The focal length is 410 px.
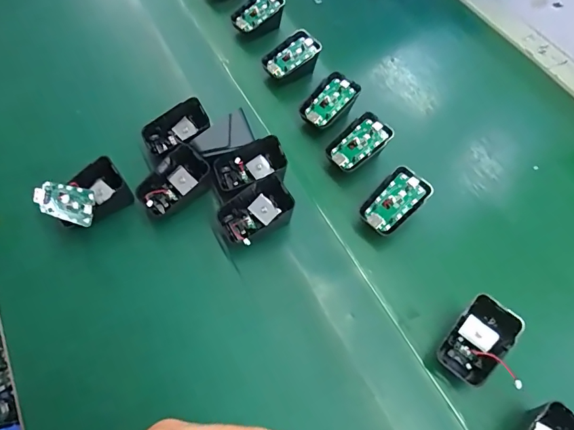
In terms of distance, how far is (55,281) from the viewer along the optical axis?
0.37 m

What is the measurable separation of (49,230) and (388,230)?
1.055ft

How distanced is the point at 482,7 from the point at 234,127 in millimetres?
490

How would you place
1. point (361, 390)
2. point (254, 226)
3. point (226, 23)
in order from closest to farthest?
point (361, 390), point (254, 226), point (226, 23)

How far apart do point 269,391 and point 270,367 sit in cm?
1.8

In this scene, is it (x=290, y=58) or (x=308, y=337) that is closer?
(x=308, y=337)

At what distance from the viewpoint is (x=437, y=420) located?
32.1 centimetres

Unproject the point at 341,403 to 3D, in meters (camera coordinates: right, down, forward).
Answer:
(0.044, 0.152, 0.330)

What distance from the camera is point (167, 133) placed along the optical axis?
439 mm

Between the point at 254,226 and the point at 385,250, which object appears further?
the point at 385,250

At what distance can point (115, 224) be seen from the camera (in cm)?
39.7

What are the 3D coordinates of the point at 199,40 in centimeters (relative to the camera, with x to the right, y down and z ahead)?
(-13.1, -26.1, 61.2)

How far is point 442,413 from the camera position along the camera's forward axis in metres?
0.32

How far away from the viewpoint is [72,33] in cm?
52.0

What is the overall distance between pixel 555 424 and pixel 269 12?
544mm

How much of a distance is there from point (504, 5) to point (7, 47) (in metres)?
0.73

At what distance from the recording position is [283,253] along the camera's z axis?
15.37 inches

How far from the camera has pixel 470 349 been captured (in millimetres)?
346

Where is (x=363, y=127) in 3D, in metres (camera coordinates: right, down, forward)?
(0.083, -0.095, 0.447)

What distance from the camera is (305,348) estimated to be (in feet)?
1.16

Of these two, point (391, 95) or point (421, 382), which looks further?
point (391, 95)

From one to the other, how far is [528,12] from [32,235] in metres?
0.77

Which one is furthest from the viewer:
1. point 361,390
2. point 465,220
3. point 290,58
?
point 465,220
